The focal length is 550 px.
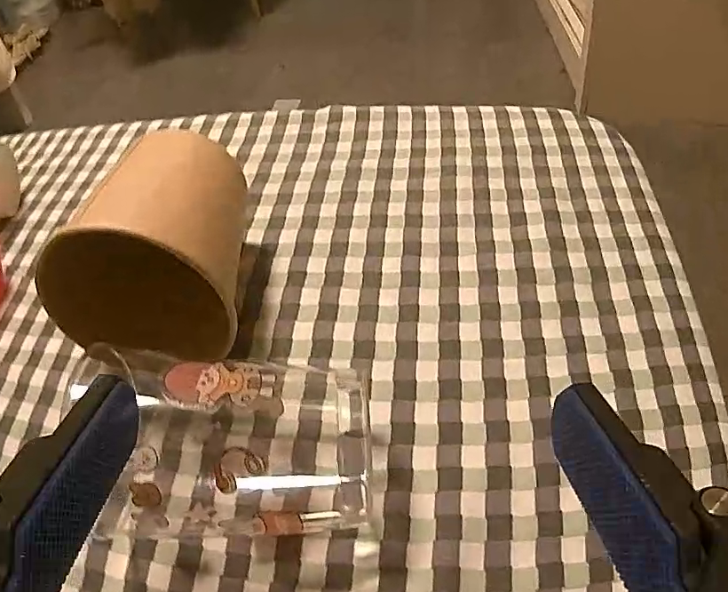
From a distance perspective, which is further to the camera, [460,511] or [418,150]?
[418,150]

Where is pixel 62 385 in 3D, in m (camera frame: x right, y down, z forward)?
(-0.147, 0.048, 0.238)

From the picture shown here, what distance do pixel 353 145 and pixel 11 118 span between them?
1639mm

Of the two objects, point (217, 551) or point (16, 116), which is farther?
point (16, 116)

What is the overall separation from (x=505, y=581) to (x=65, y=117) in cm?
176.9

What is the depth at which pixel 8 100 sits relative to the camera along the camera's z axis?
1.38 m

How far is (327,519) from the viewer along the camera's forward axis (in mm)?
162

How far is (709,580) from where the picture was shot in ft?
0.18

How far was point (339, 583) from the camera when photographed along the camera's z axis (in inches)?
6.98

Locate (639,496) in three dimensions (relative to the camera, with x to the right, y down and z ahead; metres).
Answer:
(0.044, 0.033, 0.075)

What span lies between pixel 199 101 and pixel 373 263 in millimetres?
1354

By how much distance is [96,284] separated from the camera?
0.23 metres

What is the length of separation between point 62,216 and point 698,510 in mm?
367

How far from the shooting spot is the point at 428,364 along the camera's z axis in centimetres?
23.6

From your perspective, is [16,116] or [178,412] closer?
[178,412]

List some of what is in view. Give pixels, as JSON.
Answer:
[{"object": "clear glass", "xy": [250, 451]}, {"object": "brown cup", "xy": [152, 246]}]

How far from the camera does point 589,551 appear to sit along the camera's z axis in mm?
174

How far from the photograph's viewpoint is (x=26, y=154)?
381 mm
